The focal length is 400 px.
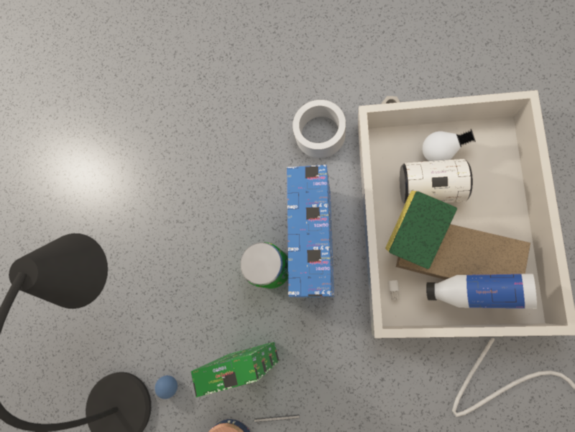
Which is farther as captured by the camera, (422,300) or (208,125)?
(208,125)

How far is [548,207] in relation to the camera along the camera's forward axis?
649 mm

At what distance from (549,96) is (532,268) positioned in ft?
1.07

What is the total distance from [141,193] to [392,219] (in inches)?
19.92

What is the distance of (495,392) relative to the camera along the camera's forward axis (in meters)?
0.67

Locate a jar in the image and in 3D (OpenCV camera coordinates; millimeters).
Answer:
[264,265], at (-37, 81, 669)

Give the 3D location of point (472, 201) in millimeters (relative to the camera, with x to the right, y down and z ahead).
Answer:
(337, -25, 736)

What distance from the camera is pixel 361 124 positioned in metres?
0.72

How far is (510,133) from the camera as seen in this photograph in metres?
0.75

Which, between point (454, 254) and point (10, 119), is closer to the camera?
point (454, 254)

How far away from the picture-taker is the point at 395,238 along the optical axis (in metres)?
0.65

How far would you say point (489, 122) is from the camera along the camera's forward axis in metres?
0.76

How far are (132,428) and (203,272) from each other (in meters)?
0.30

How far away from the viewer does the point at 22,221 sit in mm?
862

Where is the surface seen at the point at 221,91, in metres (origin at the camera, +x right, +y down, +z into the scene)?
(-0.141, -0.265, 0.858)

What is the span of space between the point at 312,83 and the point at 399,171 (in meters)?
0.26

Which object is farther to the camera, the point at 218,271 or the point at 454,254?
the point at 218,271

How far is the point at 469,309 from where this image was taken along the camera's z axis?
700 mm

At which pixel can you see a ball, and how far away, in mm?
[166, 387], 711 mm
